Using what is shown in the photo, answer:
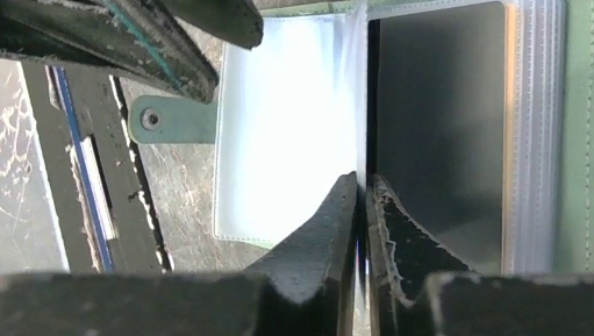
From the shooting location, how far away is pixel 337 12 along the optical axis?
186mm

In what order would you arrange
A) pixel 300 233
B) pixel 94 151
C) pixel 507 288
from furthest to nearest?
pixel 94 151 > pixel 300 233 > pixel 507 288

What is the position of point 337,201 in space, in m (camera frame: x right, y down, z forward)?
(0.010, 0.008, 0.119)

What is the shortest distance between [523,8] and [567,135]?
36mm

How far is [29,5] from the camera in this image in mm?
150

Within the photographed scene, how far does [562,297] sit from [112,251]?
1.123 ft

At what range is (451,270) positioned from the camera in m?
0.08

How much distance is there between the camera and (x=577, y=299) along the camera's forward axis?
0.03 m

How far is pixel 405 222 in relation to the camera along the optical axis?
4.03 inches

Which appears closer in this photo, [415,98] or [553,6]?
[553,6]

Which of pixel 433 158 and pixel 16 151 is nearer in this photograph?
pixel 433 158

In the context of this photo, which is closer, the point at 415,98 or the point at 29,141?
the point at 415,98

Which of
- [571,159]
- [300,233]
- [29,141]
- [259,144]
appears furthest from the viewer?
[29,141]

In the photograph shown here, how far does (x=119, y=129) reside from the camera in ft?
1.06

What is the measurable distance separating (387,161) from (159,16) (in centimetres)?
8.0

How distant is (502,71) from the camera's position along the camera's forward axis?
0.13 meters

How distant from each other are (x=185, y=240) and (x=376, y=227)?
0.657 feet

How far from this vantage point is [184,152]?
0.28 meters

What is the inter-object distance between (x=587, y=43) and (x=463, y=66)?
1.38 inches

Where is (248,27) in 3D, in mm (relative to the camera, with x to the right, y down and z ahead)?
(-16, -47, 168)

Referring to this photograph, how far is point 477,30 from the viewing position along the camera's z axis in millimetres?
135

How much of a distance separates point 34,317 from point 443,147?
128mm

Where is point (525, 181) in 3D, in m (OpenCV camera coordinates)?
(0.061, 0.004, 0.127)
